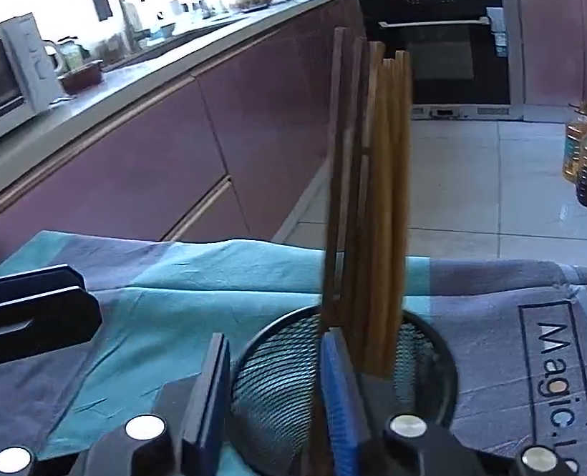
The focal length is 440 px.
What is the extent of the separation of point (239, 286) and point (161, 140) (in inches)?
30.88

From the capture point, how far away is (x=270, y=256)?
0.37 meters

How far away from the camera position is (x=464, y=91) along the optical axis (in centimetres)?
218.4

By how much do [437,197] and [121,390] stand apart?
5.292ft

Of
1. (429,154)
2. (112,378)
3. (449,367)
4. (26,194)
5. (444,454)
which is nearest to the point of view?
(444,454)

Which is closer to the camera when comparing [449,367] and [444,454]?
[444,454]

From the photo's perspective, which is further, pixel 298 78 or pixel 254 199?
pixel 298 78

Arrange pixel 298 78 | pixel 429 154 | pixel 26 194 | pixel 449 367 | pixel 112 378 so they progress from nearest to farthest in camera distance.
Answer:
pixel 449 367
pixel 112 378
pixel 26 194
pixel 298 78
pixel 429 154

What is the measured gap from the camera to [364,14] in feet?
7.00

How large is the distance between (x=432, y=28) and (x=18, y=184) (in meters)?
2.09

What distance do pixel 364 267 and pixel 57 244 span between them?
47.5 cm

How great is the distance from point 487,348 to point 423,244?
1289 mm

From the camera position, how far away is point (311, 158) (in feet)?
6.17

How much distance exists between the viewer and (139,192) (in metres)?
0.97

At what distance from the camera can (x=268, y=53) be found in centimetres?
149.2

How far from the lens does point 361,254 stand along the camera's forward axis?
17.2 cm

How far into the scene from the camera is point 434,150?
6.730 ft

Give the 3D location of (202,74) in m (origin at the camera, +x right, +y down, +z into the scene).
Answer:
(-0.251, -0.459, 1.156)

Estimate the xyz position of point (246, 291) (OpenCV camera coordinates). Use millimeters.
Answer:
(-37, 43, 348)

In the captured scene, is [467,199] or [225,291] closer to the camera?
[225,291]

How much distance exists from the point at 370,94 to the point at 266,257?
228mm

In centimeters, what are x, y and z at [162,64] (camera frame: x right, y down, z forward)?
(-32.9, -44.3, 102.4)

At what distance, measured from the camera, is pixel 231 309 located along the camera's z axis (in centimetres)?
33.1
